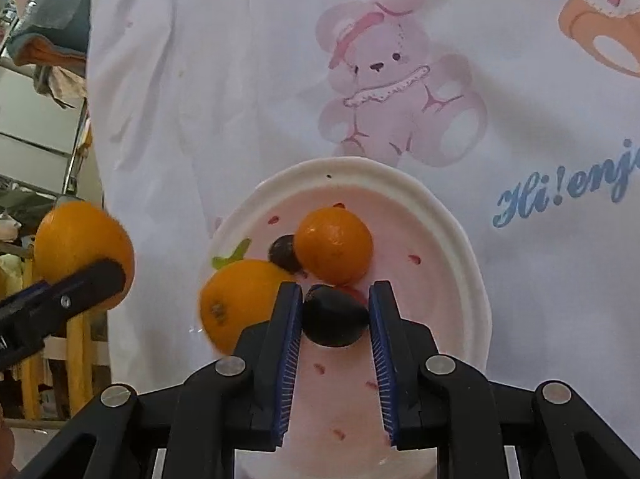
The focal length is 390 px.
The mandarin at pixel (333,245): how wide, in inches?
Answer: That'd be about 1.7 inches.
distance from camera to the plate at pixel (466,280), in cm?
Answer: 16.3 centimeters from the camera.
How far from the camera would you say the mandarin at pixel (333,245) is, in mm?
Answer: Maybe 195 millimeters.
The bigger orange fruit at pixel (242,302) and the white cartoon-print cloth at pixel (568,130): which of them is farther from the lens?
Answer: I think the bigger orange fruit.
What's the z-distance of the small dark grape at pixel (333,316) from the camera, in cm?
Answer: It's about 12.5 centimeters away.
